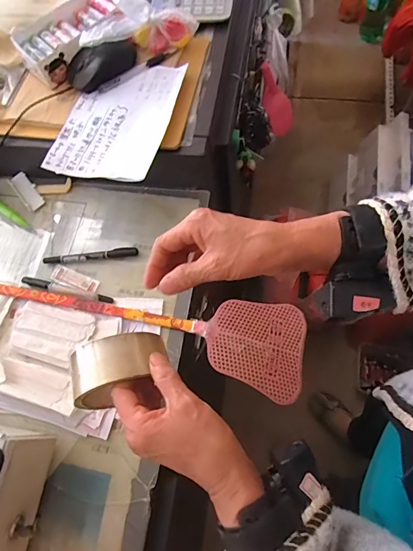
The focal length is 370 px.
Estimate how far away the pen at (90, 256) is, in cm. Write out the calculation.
Opposite edges: (42, 261), (138, 251)
Actual span across the view ≈ 13.8 cm
Span in the image = √((138 - 42)² + (261 - 251)²) = 97 px
Distance from the camera = focal length × actual span / span in the image = 370 × 13.8 / 97 = 52.6 cm
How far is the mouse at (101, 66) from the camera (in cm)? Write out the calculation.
Opposite edges: (68, 82), (133, 43)
Actual span across the view ≈ 11.1 cm
Span in the image = √((133 - 68)² + (82 - 43)²) = 76 px
Distance from the camera = focal length × actual span / span in the image = 370 × 11.1 / 76 = 54.0 cm
